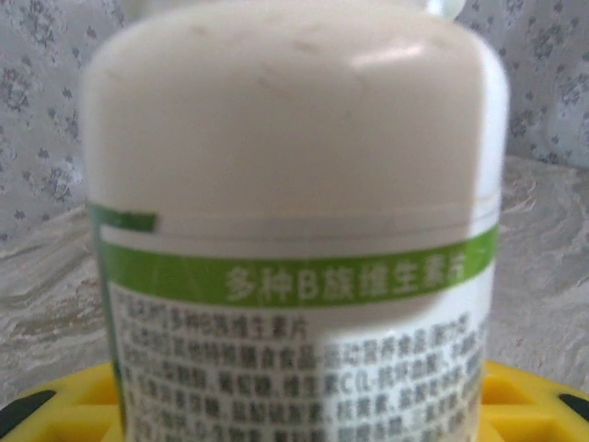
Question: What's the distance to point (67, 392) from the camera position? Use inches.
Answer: 2.5 in

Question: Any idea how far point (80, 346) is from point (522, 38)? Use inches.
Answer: 28.5 in

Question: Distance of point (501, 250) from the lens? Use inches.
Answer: 15.8 in

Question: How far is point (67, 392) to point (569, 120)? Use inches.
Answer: 29.0 in

